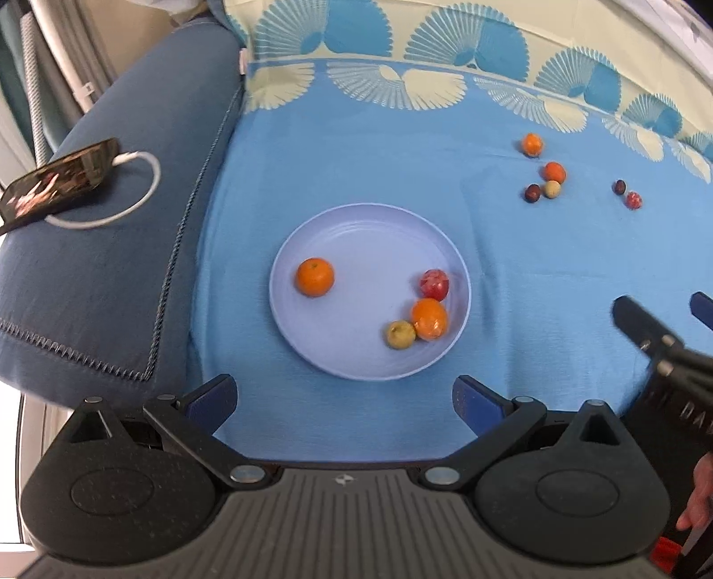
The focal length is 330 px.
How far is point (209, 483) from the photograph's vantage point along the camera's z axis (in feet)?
0.18

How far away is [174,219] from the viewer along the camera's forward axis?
31.5 cm

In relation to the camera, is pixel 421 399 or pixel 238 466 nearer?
pixel 238 466

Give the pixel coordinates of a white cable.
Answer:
(157, 173)

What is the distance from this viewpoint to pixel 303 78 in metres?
0.53

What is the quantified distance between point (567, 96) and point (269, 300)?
0.78 meters

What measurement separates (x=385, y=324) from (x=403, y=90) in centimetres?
45.9

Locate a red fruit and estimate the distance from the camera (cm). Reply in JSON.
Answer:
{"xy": [433, 283], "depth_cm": 31.6}

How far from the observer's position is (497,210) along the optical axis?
1.289 feet

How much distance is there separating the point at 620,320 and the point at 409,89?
1.836ft

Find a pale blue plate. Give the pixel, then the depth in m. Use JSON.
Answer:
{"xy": [369, 222], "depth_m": 0.365}

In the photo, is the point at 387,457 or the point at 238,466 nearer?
the point at 238,466

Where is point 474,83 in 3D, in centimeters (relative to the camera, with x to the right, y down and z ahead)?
(25.9, -43.4, 53.2)

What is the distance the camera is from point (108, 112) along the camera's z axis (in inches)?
10.68

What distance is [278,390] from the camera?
294mm

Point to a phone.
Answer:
(53,182)

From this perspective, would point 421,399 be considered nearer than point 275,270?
Yes

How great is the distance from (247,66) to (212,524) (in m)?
0.67

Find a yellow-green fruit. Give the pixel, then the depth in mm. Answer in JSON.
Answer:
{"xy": [399, 334], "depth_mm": 297}

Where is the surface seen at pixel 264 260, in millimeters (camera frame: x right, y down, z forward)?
(-90, -41, 354)

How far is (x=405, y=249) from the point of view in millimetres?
355

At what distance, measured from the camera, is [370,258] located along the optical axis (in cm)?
35.1
